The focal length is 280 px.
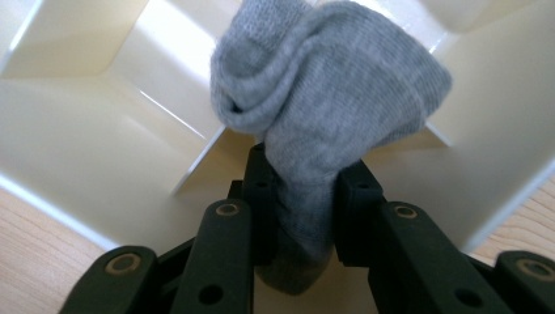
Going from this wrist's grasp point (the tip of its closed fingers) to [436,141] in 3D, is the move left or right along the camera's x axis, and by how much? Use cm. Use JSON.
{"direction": "right", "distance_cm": 4.1}

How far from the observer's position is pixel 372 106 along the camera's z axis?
0.069 metres

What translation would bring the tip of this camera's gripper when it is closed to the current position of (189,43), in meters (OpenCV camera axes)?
(-0.046, -0.057, 0.007)

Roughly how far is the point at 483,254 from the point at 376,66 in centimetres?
14.3

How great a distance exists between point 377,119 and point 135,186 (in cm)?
6.8

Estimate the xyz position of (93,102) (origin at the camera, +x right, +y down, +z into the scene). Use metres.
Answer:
(-0.066, -0.020, 0.101)

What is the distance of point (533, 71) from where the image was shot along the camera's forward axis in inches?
2.99

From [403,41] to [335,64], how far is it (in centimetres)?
1.7

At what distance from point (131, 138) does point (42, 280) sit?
0.117 metres

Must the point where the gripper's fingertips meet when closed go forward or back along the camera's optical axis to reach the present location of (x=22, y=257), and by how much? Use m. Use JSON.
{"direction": "forward", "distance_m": 0.036}

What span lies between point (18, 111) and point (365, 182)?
9.4 centimetres

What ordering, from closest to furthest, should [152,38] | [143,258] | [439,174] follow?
[143,258] → [439,174] → [152,38]

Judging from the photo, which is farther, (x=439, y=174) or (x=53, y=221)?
(x=53, y=221)

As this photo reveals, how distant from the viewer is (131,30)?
0.118 meters

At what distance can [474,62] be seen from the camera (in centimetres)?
10.1

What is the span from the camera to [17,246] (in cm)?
14.7

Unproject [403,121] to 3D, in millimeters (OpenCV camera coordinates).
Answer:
(32, -9, 70)

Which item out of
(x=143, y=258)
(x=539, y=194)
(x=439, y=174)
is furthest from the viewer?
(x=539, y=194)

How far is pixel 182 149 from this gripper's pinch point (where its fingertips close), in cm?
5.1

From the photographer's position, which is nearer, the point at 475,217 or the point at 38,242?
the point at 475,217

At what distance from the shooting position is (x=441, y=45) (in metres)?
0.121

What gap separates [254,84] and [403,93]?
3.6cm

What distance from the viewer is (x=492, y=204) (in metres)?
0.061

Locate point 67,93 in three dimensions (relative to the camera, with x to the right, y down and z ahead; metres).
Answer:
(-0.070, -0.022, 0.095)

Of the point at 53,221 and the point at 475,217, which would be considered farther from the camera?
the point at 53,221

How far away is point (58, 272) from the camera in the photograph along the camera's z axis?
15.1cm

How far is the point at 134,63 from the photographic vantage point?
121 mm
